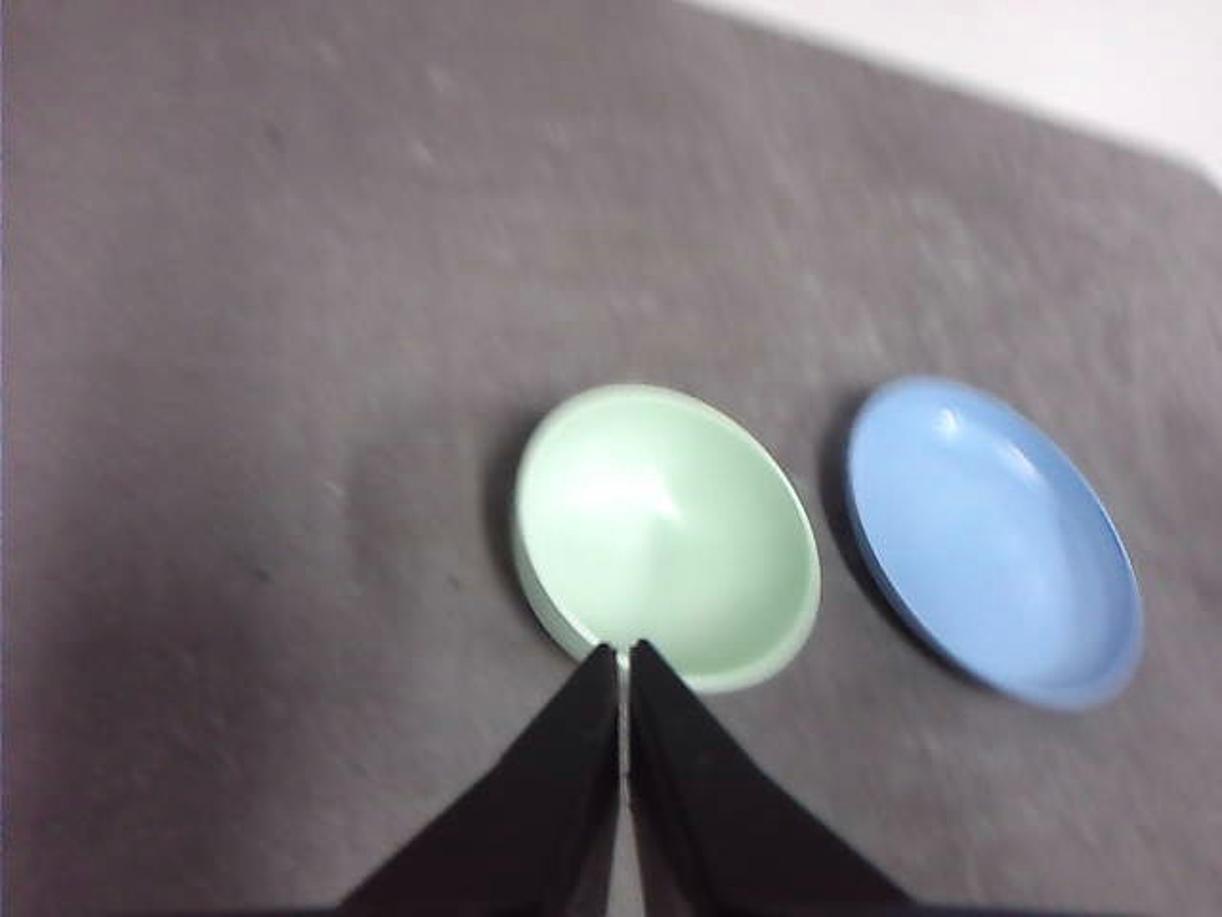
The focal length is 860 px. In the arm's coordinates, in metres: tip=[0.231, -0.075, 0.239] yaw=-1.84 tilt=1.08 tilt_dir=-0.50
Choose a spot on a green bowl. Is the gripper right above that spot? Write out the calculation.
Green bowl: at (667, 537)
Spot straight below the gripper: below the image
Gap right in the image ≈ 0.104 m
Gap up in the image ≈ 0.172 m
Image right, in the arm's axes = (cos(yaw), sin(yaw)) = (cos(-1.84), sin(-1.84)) = (-0.266, -0.964)
Image up, in the arm's axes = (-sin(yaw), cos(yaw)) = (0.964, -0.266)
Move = gap right × image right + gap up × image up = 0.104 × (-0.266, -0.964) + 0.172 × (0.964, -0.266) = (0.138, -0.146) m
Goal = tip + move = (0.231, -0.075) + (0.138, -0.146) = (0.369, -0.221) m
Distance to move = √(0.138² + (-0.146)²) = 0.201 m
Lined up (within 0.02 m)? 0.201 ≥ 0.02, so no
